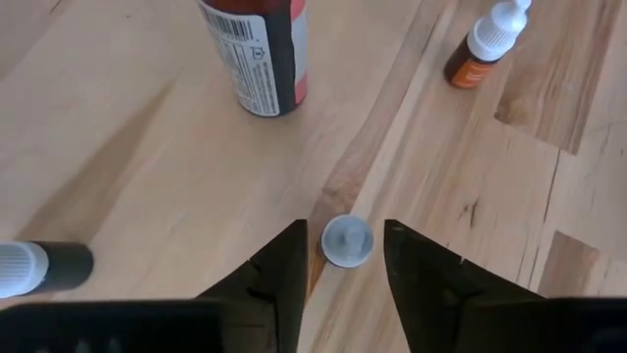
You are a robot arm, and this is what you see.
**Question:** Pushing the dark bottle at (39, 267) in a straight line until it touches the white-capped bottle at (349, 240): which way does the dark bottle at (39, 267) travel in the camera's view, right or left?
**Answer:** Right.

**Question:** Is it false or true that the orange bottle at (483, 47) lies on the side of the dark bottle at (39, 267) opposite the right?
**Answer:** False.

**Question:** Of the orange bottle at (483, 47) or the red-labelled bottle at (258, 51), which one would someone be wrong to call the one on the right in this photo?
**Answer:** The red-labelled bottle.

